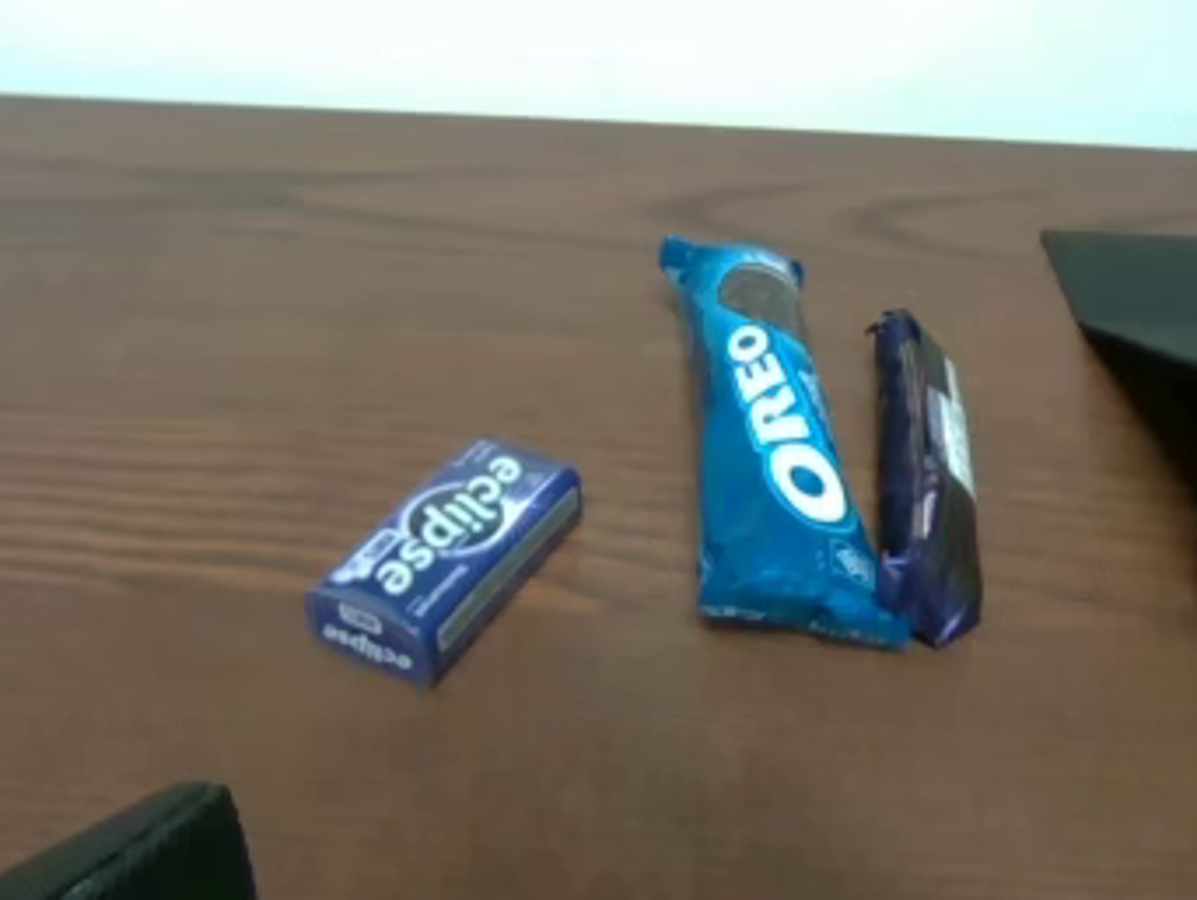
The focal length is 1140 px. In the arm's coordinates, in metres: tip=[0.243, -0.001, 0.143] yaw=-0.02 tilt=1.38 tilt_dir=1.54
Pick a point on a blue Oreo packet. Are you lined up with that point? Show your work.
Blue Oreo packet: pixel (789, 569)
Spot straight below the gripper: below the image
Gap right in the image ≈ 0.014 m
Gap up in the image ≈ 0.164 m
Image right, in the arm's axes = (cos(yaw), sin(yaw)) = (cos(-0.02), sin(-0.02)) = (1.000, -0.020)
Image up, in the arm's axes = (-sin(yaw), cos(yaw)) = (0.020, 1.000)
Move = gap right × image right + gap up × image up = 0.014 × (1.000, -0.020) + 0.164 × (0.020, 1.000) = (0.017, 0.164) m
New position = tip + move = (0.243, -0.001) + (0.017, 0.164) = (0.260, 0.163) m
Distance to move = √(0.017² + 0.164²) = 0.165 m
Lined up (within 0.02 m)? 0.165 ≥ 0.02, so no
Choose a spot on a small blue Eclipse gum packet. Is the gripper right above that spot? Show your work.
Small blue Eclipse gum packet: pixel (407, 600)
Spot straight below the gripper: below the image
Gap right in the image ≈ -0.084 m
Gap up in the image ≈ 0.154 m
Image right, in the arm's axes = (cos(yaw), sin(yaw)) = (cos(-0.02), sin(-0.02)) = (1.000, -0.020)
Image up, in the arm's axes = (-sin(yaw), cos(yaw)) = (0.020, 1.000)
Move = gap right × image right + gap up × image up = -0.084 × (1.000, -0.020) + 0.154 × (0.020, 1.000) = (-0.081, 0.156) m
New position = tip + move = (0.243, -0.001) + (-0.081, 0.156) = (0.162, 0.155) m
Distance to move = √((-0.081)² + 0.156²) = 0.176 m
Lined up (within 0.02 m)? 0.176 ≥ 0.02, so no
